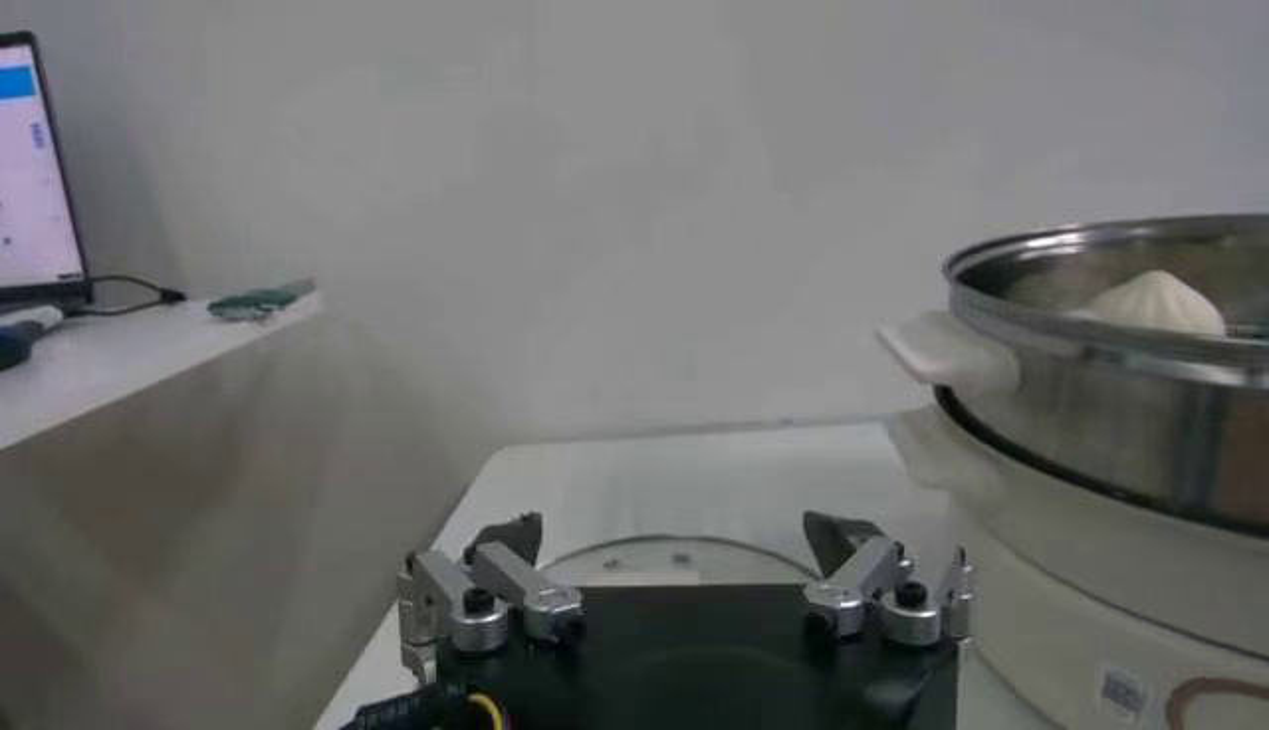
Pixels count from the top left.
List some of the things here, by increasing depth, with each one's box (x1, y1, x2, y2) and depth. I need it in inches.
white electric cooker: [888, 407, 1269, 730]; 11.2 in
white steamed bun: [1079, 270, 1225, 337]; 14.9 in
laptop: [0, 32, 91, 311]; 25.0 in

